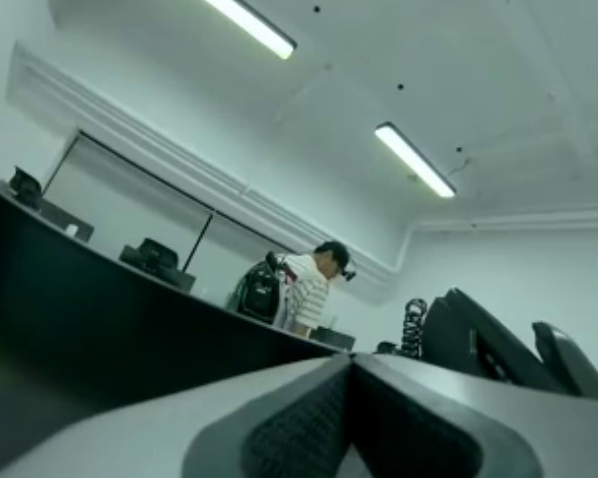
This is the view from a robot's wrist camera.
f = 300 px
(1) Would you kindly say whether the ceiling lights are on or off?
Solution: The ceiling lights are on.
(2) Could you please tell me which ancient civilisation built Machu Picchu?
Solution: Machu Picchu was built by the Inca civilisation.
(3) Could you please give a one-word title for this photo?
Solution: Workspace
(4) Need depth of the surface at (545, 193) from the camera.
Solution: 2.68 meters
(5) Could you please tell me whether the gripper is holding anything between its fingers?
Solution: No, the gripper doesn't appear to be holding anything.
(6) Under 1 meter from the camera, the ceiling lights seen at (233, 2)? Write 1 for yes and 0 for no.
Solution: 0
